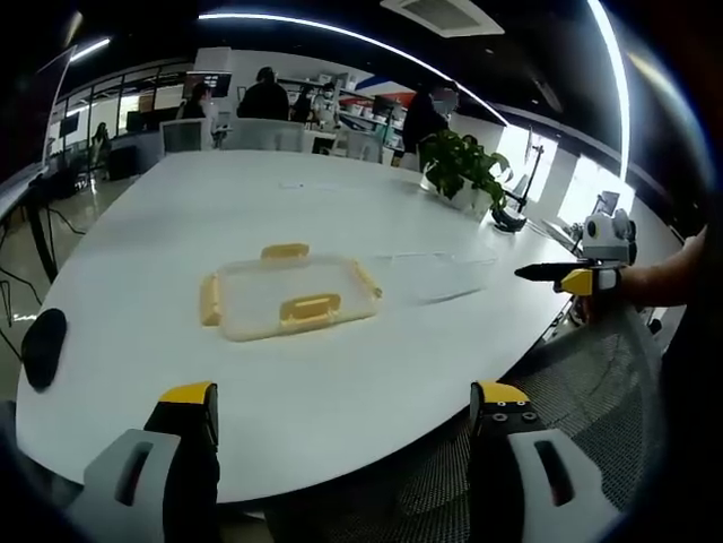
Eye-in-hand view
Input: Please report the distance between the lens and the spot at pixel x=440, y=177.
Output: 82.7 centimeters.
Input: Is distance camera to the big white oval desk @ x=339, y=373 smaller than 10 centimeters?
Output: No.
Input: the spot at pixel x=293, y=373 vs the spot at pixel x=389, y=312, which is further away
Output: The spot at pixel x=389, y=312.
